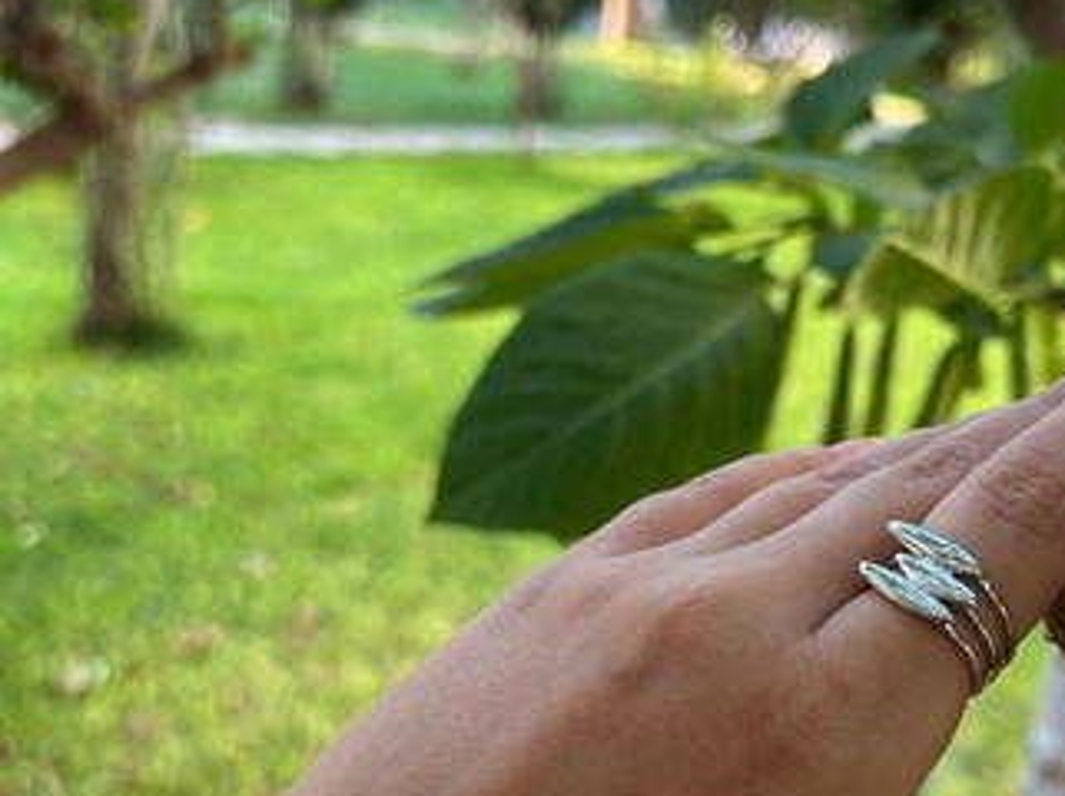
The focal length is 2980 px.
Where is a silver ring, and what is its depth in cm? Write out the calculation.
Location: (947, 598)
Edges: (890, 525), (1006, 661)
Apparent size = sqrt((1006 - 890)**2 + (661 - 525)**2) = 179 px
Physical size ~ 2.1 cm
Distance from the camera = focal length * physical size / apparent size = 2980 * 2.1 / 179 = 35.0 cm
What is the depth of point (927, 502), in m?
0.362
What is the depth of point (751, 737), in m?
0.348
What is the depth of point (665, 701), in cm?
35.2
